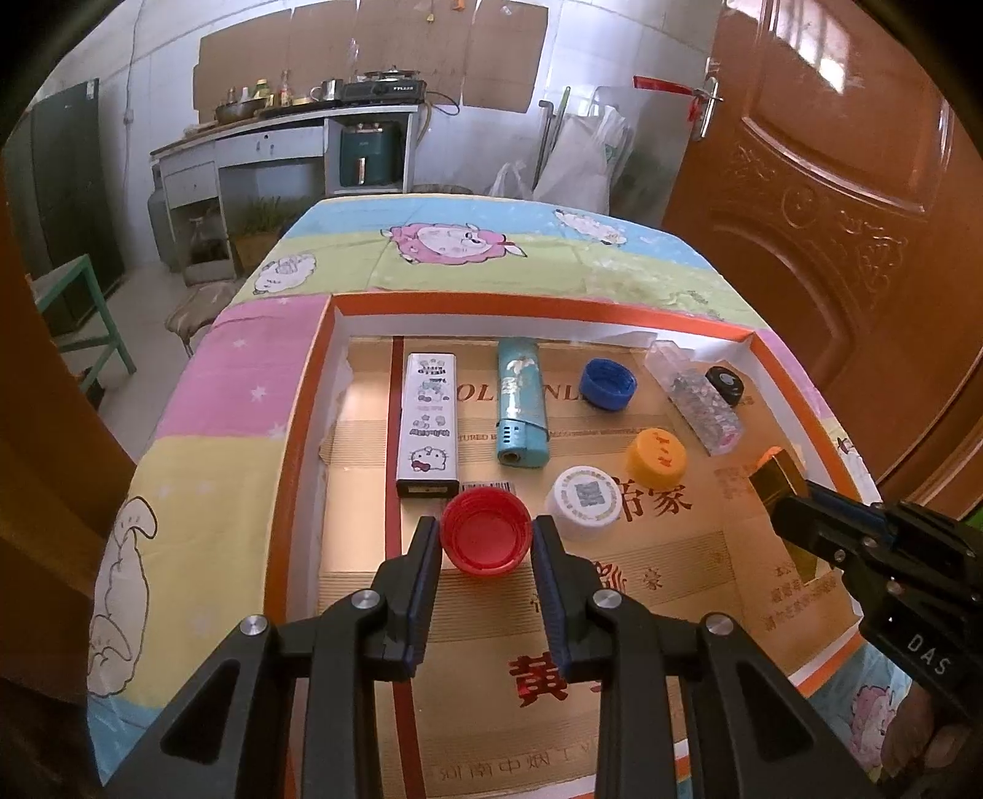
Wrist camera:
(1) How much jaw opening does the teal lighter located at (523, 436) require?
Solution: 2.1 centimeters
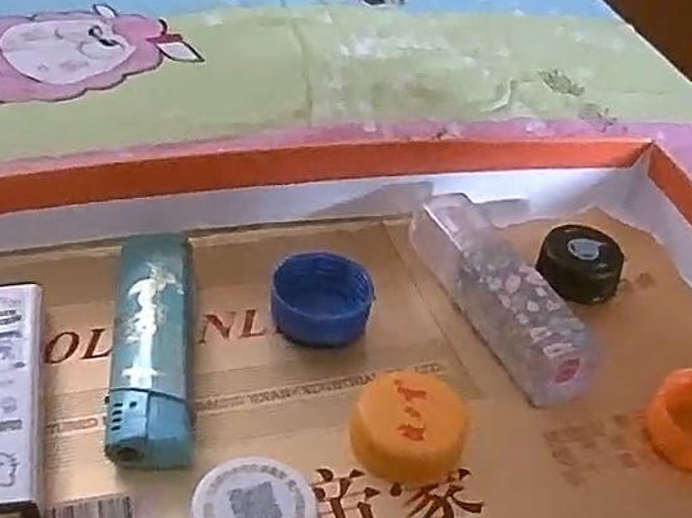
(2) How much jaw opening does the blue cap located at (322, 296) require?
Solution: 3.1 centimeters
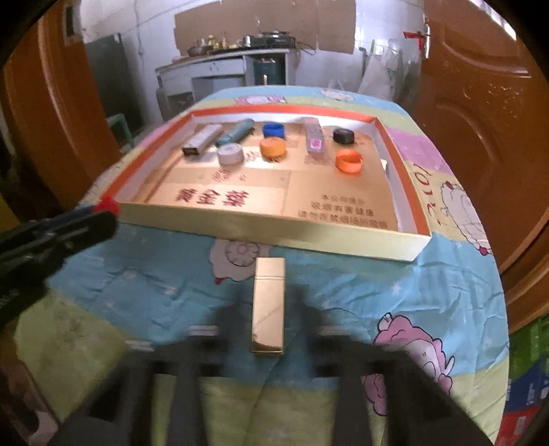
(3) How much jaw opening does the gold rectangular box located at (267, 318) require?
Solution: 1.6 centimeters
